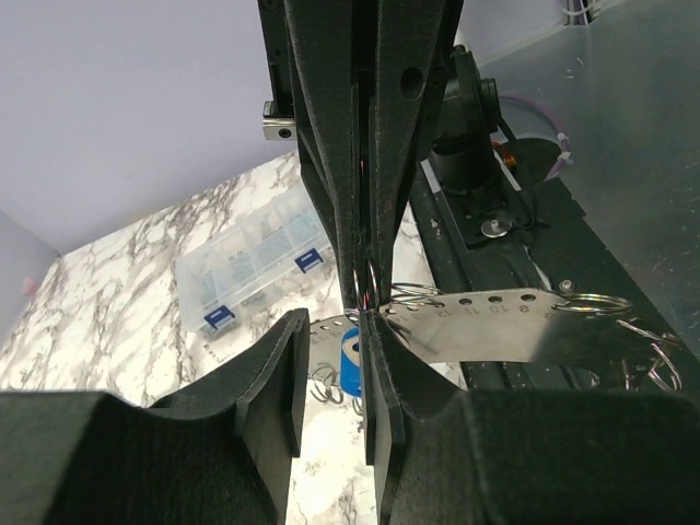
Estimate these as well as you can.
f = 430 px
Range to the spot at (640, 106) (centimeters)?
around 47.1 centimeters

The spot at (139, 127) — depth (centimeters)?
around 72.0 centimeters

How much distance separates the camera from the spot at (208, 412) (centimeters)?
around 6.1 centimeters

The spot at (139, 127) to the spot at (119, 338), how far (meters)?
around 0.363 meters

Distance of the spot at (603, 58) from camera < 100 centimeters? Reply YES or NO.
YES

